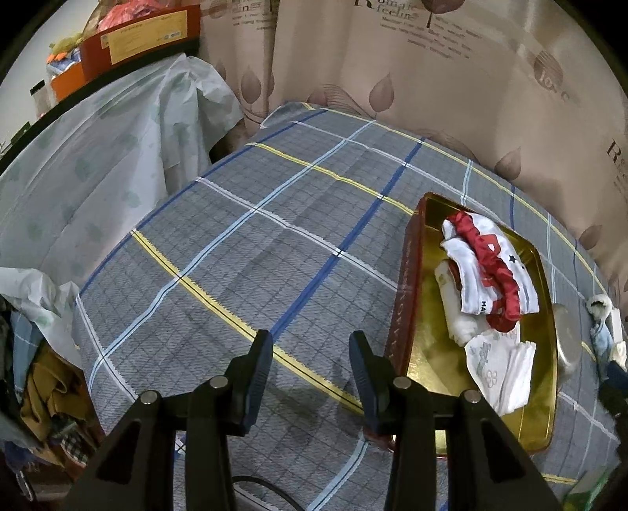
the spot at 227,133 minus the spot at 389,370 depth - 59.2 cm
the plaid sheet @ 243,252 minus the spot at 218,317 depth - 3.7 cm
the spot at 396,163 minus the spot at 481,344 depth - 18.0 cm
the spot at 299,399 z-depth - 15.6 cm
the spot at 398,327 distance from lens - 16.9 cm
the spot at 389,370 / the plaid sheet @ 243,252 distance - 17.5 cm
